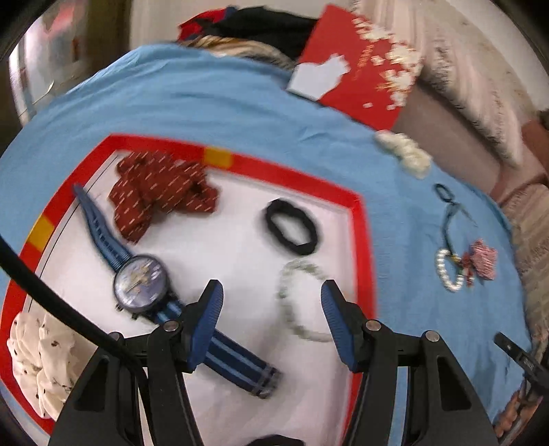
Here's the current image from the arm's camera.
[request] Give the pixel coordinates of a dark red dotted scrunchie. If it isn't there, say None.
[reply] (x=158, y=191)
[request] Point to a red-rimmed white tray. If it isn't there, say None.
[reply] (x=363, y=219)
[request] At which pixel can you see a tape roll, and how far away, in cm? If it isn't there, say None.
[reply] None
[request] Where in the image can you see a blue watch? If it isn't there, say None.
[reply] (x=140, y=284)
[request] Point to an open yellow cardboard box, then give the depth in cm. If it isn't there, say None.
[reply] None
